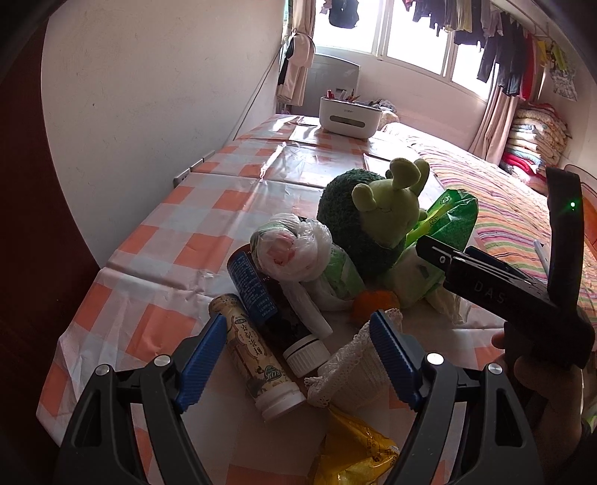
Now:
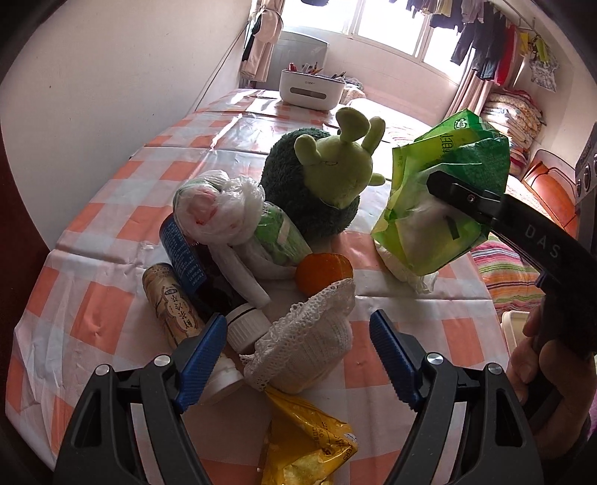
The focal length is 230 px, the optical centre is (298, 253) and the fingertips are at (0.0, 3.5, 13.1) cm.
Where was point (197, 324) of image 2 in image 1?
[266, 351]
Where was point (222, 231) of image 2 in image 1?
[299, 271]
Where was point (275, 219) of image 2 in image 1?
[339, 259]
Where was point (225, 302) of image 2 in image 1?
[290, 332]
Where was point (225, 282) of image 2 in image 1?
[292, 314]
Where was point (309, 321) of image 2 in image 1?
[366, 345]
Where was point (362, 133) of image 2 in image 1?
[412, 181]
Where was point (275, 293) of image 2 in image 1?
[336, 325]
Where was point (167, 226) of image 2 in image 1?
[237, 259]
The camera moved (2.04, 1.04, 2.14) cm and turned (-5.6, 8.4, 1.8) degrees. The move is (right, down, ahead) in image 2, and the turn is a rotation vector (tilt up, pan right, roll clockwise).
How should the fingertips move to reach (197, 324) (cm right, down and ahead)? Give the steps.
Match in image 1: (266, 351)
Lens distortion: too large to triangulate
Estimated depth ≈ 12.7 cm
Right of the camera ≈ -6.2 cm
Down from the camera ≈ 4.3 cm
Offset = (right, down, depth) - fingertips = (-6.2, 4.3, 12.7) - (0.0, 3.5, 13.1) = (-6.2, 0.8, -0.4) cm
Between the fingers? no
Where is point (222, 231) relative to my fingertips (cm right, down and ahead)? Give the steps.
Match in image 1: (299, 271)
Lens distortion: too large to triangulate
Estimated depth ≈ 11.9 cm
Right of the camera ≈ -4.1 cm
Down from the camera ≈ -1.2 cm
Offset = (right, down, depth) - fingertips = (-4.1, -1.2, 11.9) - (0.0, 3.5, 13.1) = (-4.1, -4.7, -1.2) cm
Between the fingers? no
